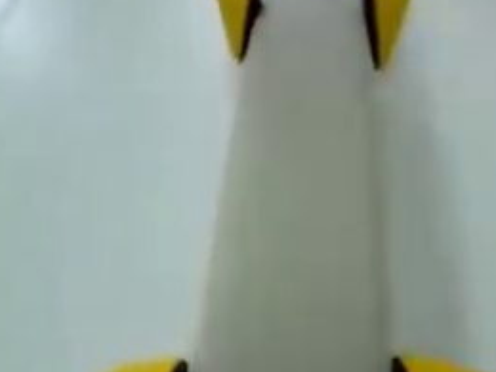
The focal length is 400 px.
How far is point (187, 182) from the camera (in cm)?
18.1
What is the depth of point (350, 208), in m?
0.127
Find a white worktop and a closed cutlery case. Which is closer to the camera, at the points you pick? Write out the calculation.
White worktop: pixel (33, 229), depth ≈ 17.2 cm
Closed cutlery case: pixel (300, 248), depth ≈ 11.9 cm
Depths: 11.9 < 17.2
Answer: closed cutlery case
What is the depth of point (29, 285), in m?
0.156
